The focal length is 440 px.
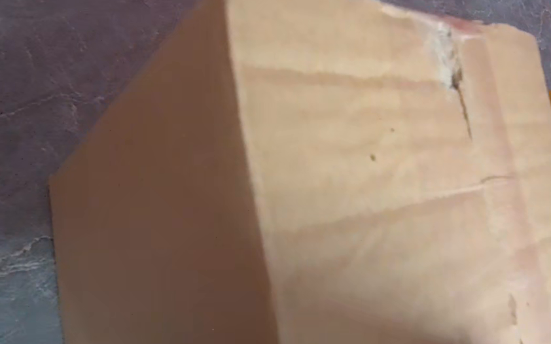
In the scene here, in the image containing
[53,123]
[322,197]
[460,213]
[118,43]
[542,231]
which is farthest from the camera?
[118,43]

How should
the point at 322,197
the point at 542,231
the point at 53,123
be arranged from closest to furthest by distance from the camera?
the point at 322,197 < the point at 542,231 < the point at 53,123

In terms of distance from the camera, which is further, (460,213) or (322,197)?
(460,213)

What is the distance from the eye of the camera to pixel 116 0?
9.64 inches

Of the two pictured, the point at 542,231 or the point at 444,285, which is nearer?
the point at 444,285

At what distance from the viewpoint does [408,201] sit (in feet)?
0.295

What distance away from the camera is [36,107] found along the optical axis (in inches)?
8.34

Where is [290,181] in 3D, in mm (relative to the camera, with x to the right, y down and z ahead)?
(3, 2, 74)

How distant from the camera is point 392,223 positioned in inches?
3.38

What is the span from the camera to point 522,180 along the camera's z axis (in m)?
0.122

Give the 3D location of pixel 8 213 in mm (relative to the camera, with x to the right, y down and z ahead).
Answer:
(-111, 17, 197)

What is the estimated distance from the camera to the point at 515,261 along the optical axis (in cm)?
11.0

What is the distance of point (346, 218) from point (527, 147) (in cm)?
8.3

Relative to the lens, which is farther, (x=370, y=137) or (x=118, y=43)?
(x=118, y=43)

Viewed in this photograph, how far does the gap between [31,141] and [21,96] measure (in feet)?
0.064

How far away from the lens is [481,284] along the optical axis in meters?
0.099

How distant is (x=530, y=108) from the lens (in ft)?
0.446

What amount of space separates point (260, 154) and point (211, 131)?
13 mm

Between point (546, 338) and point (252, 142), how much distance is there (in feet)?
0.319

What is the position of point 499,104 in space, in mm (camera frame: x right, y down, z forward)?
(65, -18, 123)

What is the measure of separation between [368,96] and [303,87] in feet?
0.055

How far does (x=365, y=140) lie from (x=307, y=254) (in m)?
0.026

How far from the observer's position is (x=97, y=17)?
0.236 m
